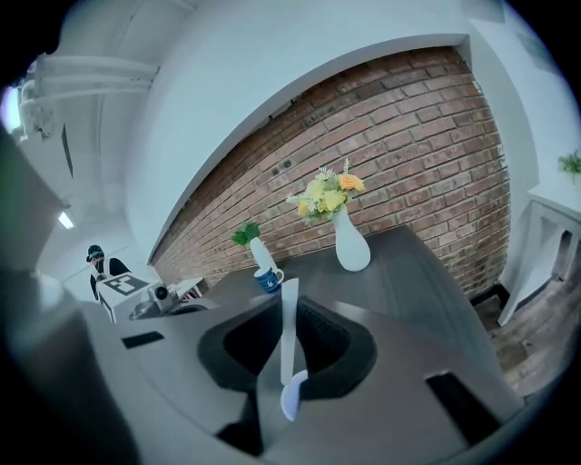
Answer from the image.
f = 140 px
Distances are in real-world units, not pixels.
The estimated distance from the spot at (279, 249) to the spot at (256, 218) is 8.7 inches.
The estimated distance from the spot at (364, 286) to the spot at (270, 159) is 25.2 inches.
The estimated distance from the spot at (390, 228) to the spot at (202, 126) is 40.3 inches.
Along the camera's viewing axis, the spot at (385, 197) is 19.2 inches out.
The difference in camera distance, the spot at (270, 159) minus the spot at (390, 228), is 3.9 inches.
From the look of it, the spot at (202, 126) is 20.9 inches from the camera.
Relative to the camera, the spot at (279, 249) sits at a depth of 30.9 inches.
